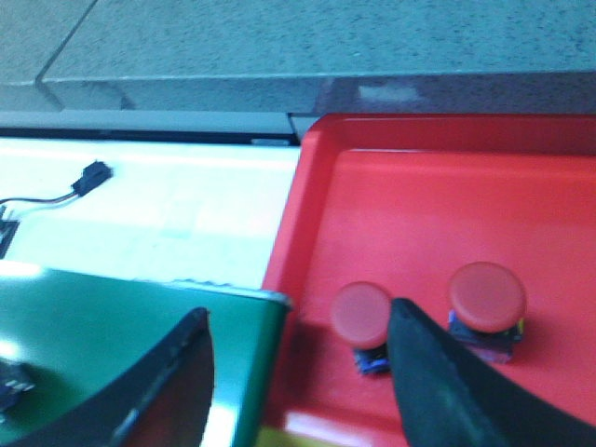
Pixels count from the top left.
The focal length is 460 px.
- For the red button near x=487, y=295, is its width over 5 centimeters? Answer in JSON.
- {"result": false}
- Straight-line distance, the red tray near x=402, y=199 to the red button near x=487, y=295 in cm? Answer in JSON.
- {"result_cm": 14.1}
